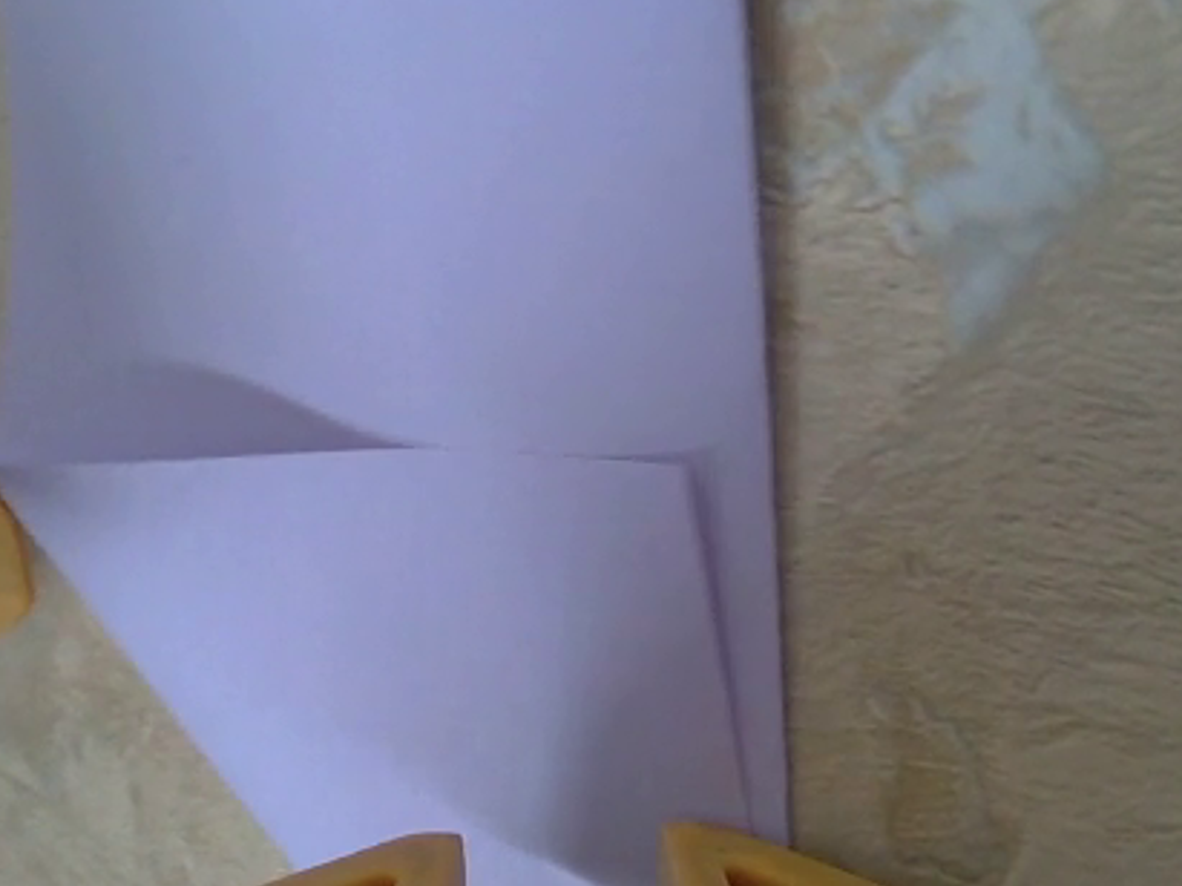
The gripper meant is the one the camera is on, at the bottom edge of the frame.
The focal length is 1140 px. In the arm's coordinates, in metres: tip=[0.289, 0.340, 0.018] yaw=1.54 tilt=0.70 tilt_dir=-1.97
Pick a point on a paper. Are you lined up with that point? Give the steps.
Paper: pixel (381, 412)
Going straight down, the gripper lands at: (609, 847)
Gap right in the picture: about -0.026 m
Gap up in the picture: about 0.035 m
Picture right, in the arm's axes = (cos(yaw), sin(yaw)) = (cos(1.54), sin(1.54)) = (0.031, 1.000)
Picture up, in the arm's axes = (-sin(yaw), cos(yaw)) = (-1.000, 0.031)
Move = gap right * picture right + gap up * picture up = -0.026 * (0.031, 1.000) + 0.035 * (-1.000, 0.031) = (-0.036, -0.025) m
New position = tip + move = (0.289, 0.340) + (-0.036, -0.025) = (0.253, 0.315) m
Length of the move = sqrt((-0.036)^2 + (-0.025)^2) = 0.044 m
Lined up (within 0.02 m)? 0.044 >= 0.02, so no
